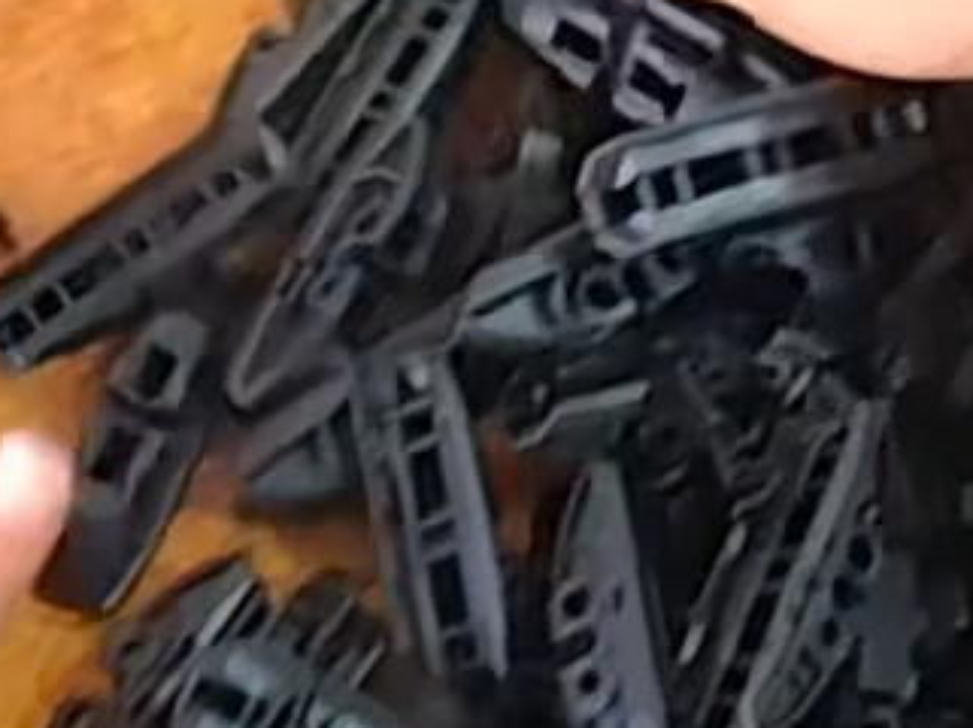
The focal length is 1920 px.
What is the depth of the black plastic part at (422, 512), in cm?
35.8
